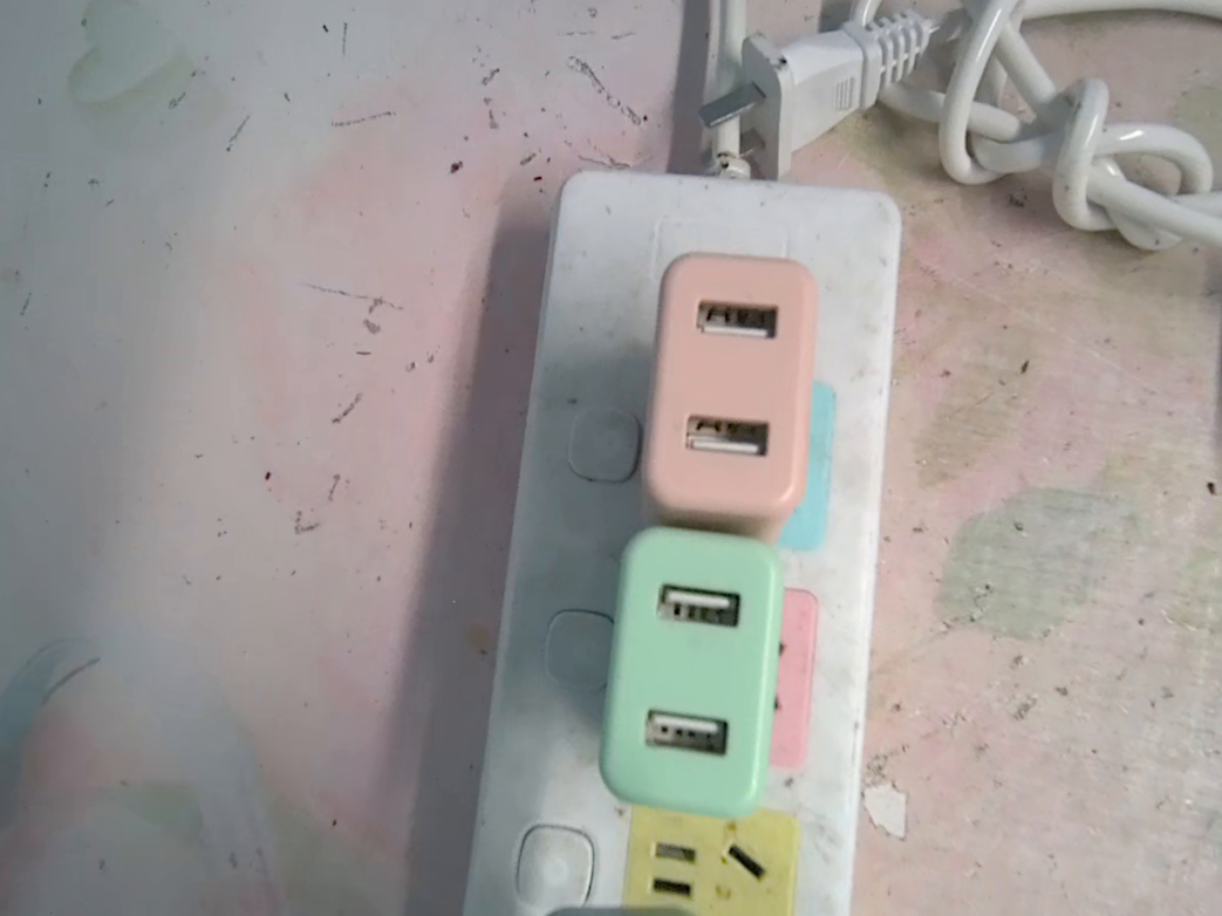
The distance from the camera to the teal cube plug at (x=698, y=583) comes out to 0.13 meters.
